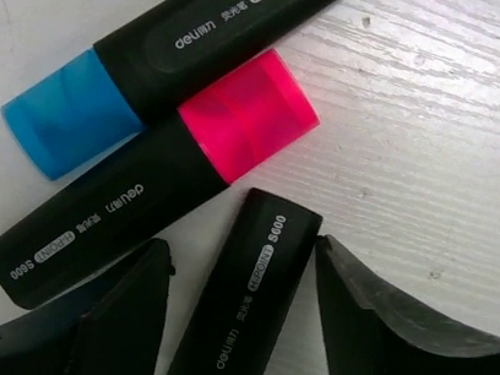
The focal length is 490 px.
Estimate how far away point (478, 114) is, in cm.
15.0
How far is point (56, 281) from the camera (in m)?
0.139
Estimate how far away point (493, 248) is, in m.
0.153
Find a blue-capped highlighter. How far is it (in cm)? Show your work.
Location: (147, 68)
Edge pixels: (155, 8), (203, 88)
Span in the image = √((203 - 155)² + (88 - 8)²) = 93 px
Physical span ≈ 2.6 cm
Distance = focal length × physical span / span in the image = 490 × 2.6 / 93 = 13.7 cm
